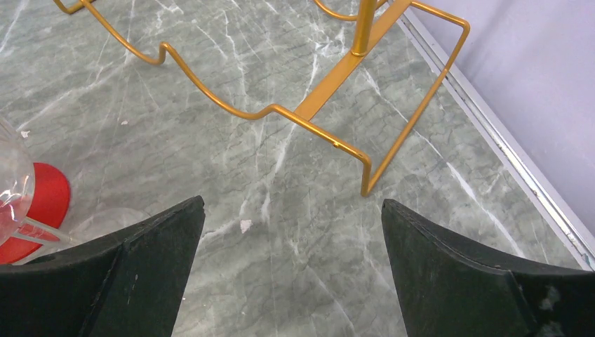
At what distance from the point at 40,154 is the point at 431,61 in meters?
0.335

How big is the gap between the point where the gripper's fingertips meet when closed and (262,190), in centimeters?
7.2

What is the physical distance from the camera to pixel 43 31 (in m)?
0.292

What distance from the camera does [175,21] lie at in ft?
0.985

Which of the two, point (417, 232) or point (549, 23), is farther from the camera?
point (549, 23)

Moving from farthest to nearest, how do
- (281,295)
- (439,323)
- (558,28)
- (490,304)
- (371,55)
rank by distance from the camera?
1. (371,55)
2. (558,28)
3. (281,295)
4. (439,323)
5. (490,304)

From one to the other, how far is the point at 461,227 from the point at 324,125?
0.123 meters

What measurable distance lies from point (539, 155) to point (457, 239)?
0.226 meters

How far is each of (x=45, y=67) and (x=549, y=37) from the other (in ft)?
1.375

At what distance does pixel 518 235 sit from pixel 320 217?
0.135 m

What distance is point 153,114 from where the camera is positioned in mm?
248

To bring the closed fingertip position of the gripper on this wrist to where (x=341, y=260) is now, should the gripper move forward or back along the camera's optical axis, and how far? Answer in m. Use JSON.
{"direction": "forward", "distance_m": 0.047}

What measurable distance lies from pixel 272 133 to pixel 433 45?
18.1 centimetres

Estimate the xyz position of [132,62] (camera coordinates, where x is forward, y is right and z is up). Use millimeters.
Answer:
(274, -155, 95)

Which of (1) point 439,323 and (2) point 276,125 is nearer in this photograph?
(1) point 439,323

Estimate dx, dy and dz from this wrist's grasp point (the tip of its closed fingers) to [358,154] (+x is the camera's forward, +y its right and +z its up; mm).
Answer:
(26, 37, 26)

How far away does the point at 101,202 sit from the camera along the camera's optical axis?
0.698 ft

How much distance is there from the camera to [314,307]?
0.183 meters

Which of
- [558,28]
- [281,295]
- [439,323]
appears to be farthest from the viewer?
[558,28]

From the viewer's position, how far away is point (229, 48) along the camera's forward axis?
0.283 meters

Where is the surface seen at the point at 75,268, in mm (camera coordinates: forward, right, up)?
(67, -51, -23)

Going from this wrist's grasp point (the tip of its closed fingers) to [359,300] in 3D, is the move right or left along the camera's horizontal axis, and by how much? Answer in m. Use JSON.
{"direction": "right", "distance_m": 0.040}

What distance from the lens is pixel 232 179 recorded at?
22.1 centimetres

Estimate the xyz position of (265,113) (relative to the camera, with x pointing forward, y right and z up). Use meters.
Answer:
(0.206, -0.025, 0.036)

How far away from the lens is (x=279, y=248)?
0.653 ft

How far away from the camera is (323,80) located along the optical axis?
0.208m
